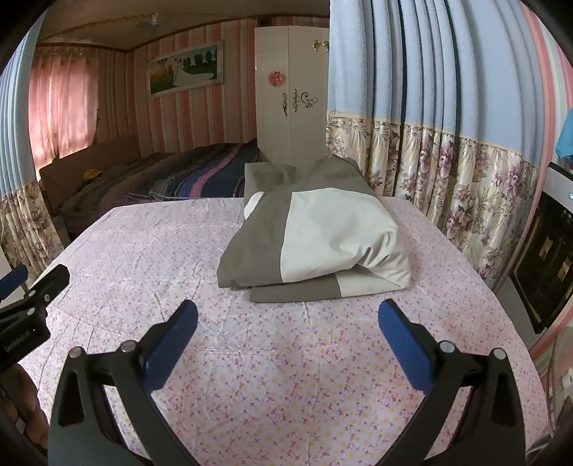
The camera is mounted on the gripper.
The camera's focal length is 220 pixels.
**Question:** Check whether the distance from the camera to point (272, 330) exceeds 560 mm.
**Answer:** No.

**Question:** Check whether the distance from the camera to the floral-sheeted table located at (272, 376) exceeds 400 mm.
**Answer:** No.

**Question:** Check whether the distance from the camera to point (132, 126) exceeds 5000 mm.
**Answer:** No.

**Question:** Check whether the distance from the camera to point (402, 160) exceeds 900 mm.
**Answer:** No.

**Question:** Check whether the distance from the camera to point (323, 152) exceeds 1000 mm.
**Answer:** Yes.

